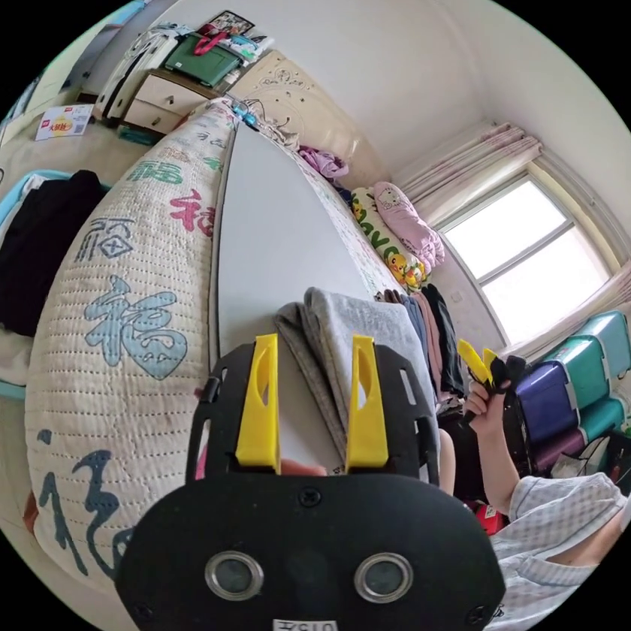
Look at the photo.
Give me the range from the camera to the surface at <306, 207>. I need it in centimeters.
63.3 cm.
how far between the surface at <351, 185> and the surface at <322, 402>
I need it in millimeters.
2525 mm.
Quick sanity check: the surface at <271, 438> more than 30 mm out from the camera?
Yes.
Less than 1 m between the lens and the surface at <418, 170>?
No.
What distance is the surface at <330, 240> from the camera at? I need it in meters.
0.605 m.
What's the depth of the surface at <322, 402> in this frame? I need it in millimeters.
215 mm.
